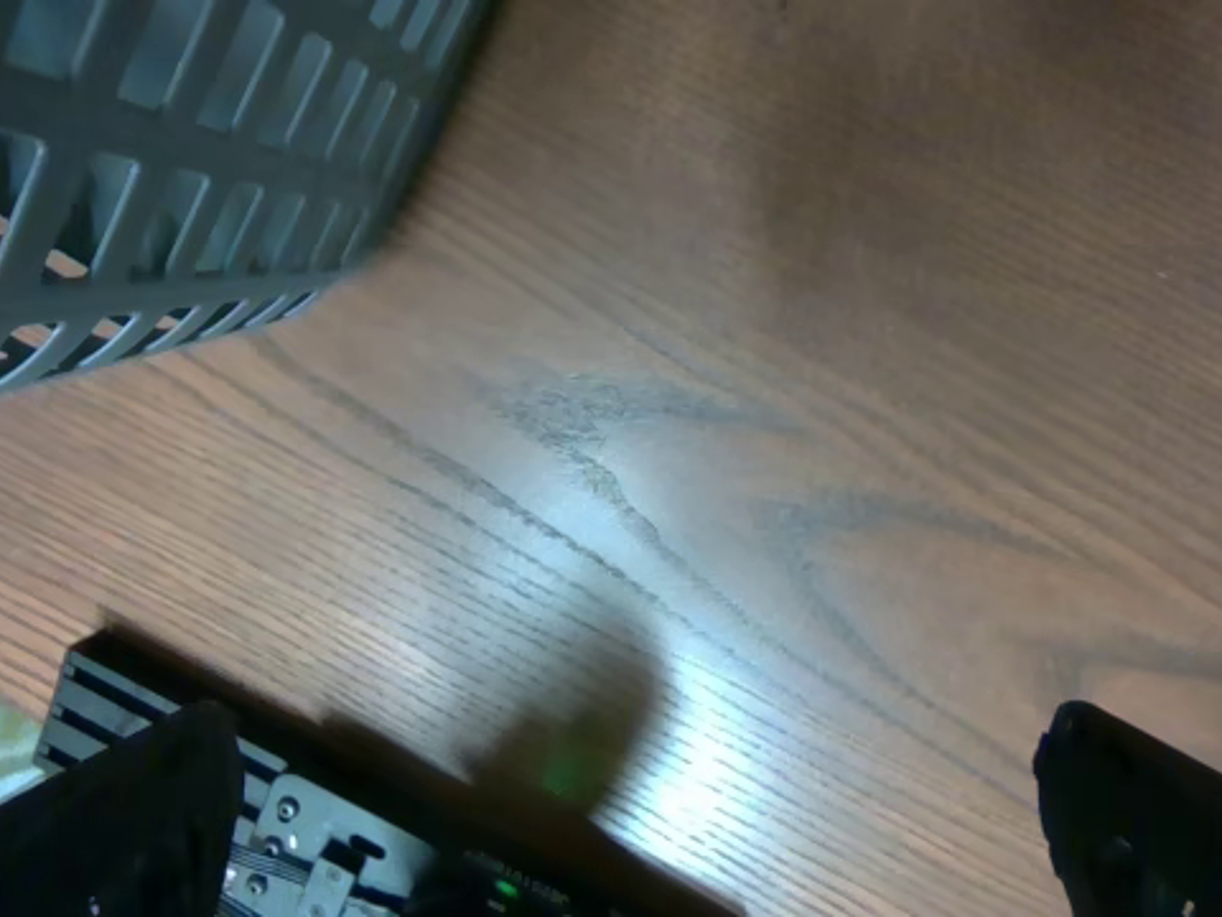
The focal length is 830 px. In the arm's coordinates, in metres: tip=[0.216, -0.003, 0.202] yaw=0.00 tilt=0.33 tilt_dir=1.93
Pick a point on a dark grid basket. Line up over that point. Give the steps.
Dark grid basket: pixel (110, 169)
Going straight down, the gripper lands at: (693, 463)
Gap right in the image: about -0.104 m
Gap up in the image: about 0.078 m
Image right, in the arm's axes = (cos(yaw), sin(yaw)) = (cos(0.00), sin(0.00)) = (1.000, 0.000)
Image up, in the arm's axes = (-sin(yaw), cos(yaw)) = (0.000, 1.000)
Move = gap right * image right + gap up * image up = -0.104 * (1.000, 0.000) + 0.078 * (0.000, 1.000) = (-0.104, 0.078) m
Goal = tip + move = (0.216, -0.003) + (-0.104, 0.078) = (0.112, 0.075) m
Distance to move = sqrt((-0.104)^2 + 0.078^2) = 0.130 m
Lined up before the move (within 0.02 m)? 0.130 >= 0.02, so no
